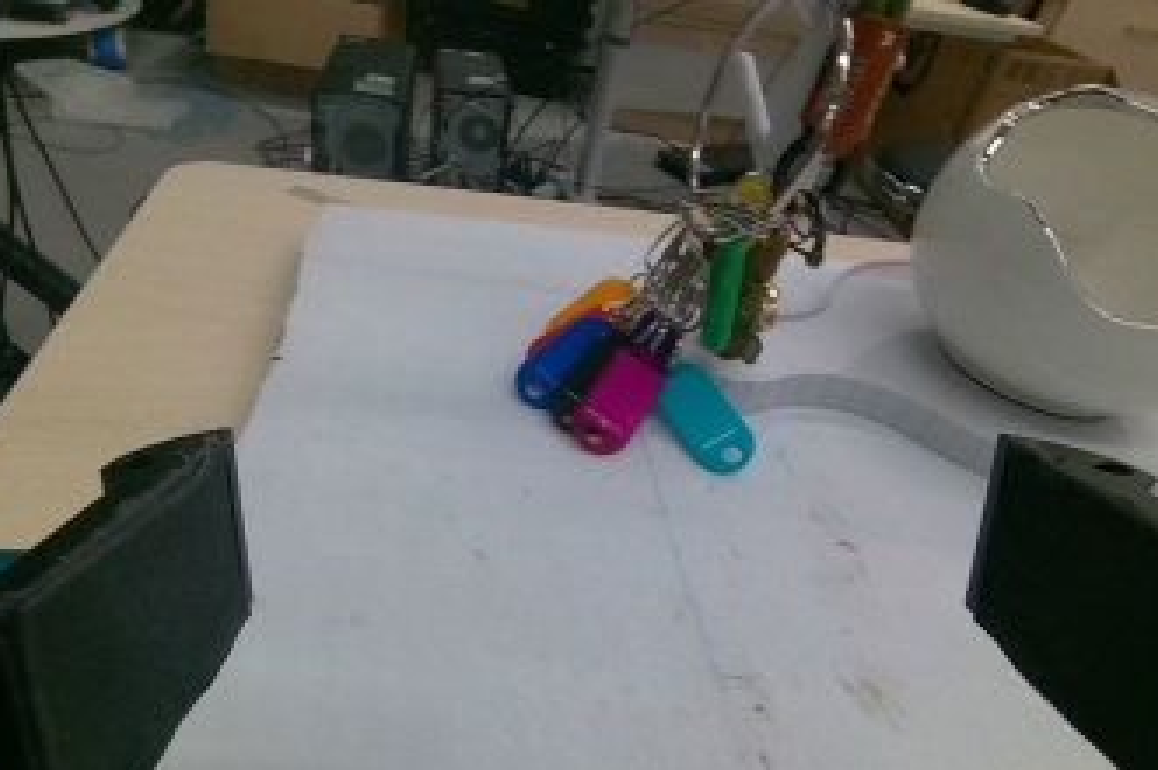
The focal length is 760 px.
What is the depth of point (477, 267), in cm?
35.2
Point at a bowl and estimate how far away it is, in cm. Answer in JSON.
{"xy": [1103, 264], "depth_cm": 34.0}
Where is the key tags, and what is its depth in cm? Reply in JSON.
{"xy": [631, 376], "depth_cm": 27.9}
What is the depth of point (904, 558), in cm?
24.9
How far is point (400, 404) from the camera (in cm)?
26.8
